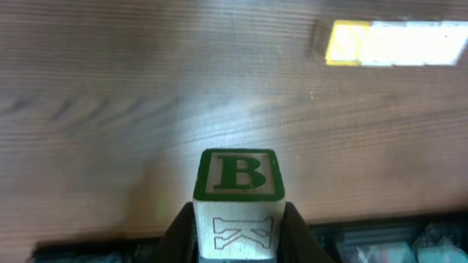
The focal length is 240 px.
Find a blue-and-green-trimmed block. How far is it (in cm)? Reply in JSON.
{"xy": [239, 188], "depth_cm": 8.3}
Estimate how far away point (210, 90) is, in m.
0.219
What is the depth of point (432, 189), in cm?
35.0
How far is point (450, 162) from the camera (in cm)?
32.3
